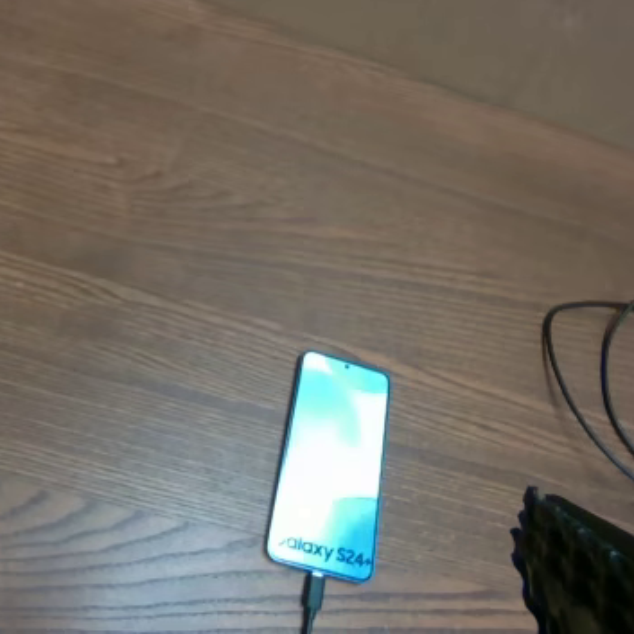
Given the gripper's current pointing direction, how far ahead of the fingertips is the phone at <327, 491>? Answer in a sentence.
In the pointing direction, the distance still to close between the jaws and the phone at <327, 491> is 10 inches.
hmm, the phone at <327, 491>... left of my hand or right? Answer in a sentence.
To bring the tool in line with the phone at <327, 491>, nudge it right.
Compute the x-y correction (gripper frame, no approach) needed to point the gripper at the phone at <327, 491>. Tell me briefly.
Move the gripper 2 inches right and 9 inches down.
